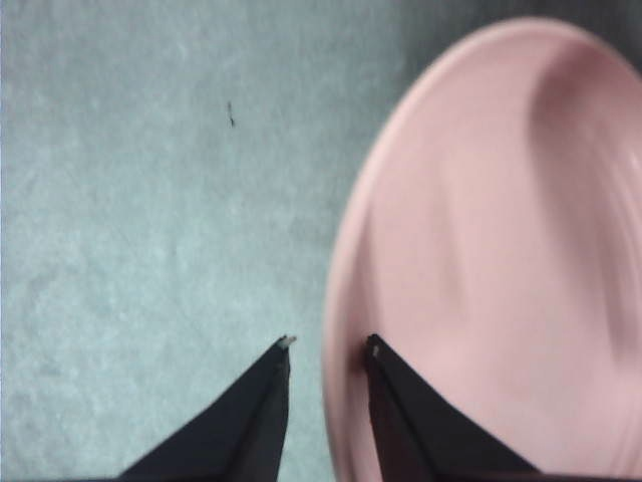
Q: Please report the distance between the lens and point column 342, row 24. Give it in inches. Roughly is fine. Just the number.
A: 10
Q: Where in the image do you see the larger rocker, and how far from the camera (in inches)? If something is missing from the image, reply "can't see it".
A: can't see it
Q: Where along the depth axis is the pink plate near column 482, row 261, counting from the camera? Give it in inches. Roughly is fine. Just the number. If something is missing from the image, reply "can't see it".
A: 6
